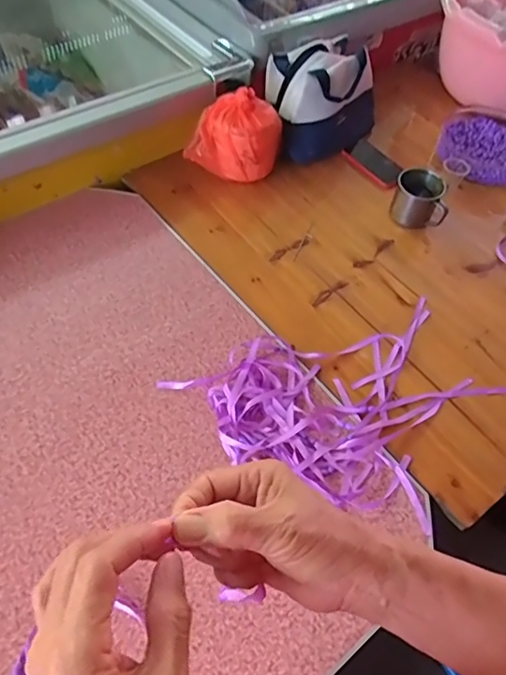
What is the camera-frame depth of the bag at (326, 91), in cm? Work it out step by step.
Edges: (320, 39), (320, 159)
True size parallel to the image plane ≈ 24.5 cm
Apparent size = 159 - 39 = 120 px
Focal length ≈ 520 px
Distance = focal length * true size / apparent size = 520 * 24.5 / 120 = 106.2 cm
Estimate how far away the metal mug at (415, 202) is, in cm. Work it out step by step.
Edges: (418, 167), (418, 229)
True size parallel to the image plane ≈ 11.4 cm
Apparent size = 229 - 167 = 62 px
Distance = focal length * true size / apparent size = 520 * 11.4 / 62 = 95.6 cm
